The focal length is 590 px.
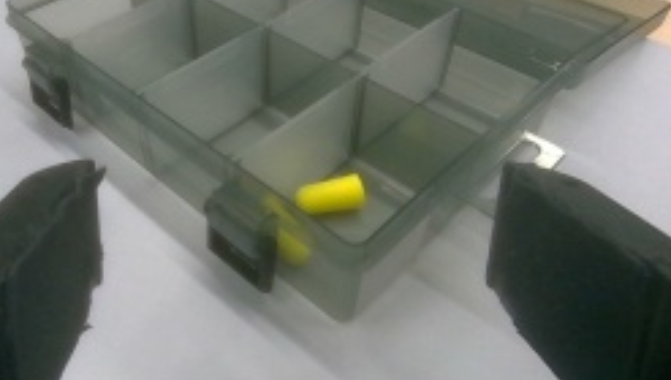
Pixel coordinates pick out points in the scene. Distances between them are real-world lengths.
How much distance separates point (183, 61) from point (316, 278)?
0.463 ft

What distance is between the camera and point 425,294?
202 millimetres

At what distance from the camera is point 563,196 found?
8.9 cm

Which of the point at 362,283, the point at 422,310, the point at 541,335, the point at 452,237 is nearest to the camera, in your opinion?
the point at 541,335

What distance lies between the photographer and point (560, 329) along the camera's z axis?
0.087 metres

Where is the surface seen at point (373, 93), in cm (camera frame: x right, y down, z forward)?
(1.3, -3.4, 21.3)

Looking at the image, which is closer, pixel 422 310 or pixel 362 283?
pixel 362 283

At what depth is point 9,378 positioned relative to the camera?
0.205 ft

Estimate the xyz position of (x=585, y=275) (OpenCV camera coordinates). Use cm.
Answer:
(3.1, 1.1, 8.2)

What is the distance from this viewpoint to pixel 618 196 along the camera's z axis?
0.240 m

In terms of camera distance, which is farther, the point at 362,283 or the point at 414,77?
the point at 414,77

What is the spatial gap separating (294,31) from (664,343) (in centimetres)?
20.0

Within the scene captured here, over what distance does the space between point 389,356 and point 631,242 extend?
0.391 ft

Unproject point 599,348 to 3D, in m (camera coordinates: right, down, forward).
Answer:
(0.032, 0.019, 0.080)

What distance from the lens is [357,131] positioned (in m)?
0.228

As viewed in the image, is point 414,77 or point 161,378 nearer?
point 161,378

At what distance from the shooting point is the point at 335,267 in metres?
0.164

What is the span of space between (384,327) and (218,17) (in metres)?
0.143

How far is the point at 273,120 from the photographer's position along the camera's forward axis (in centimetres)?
25.2

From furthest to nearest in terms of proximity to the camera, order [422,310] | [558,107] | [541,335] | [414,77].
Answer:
1. [558,107]
2. [414,77]
3. [422,310]
4. [541,335]

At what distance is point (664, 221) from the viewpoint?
233 millimetres

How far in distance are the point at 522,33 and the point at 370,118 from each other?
2.69 inches
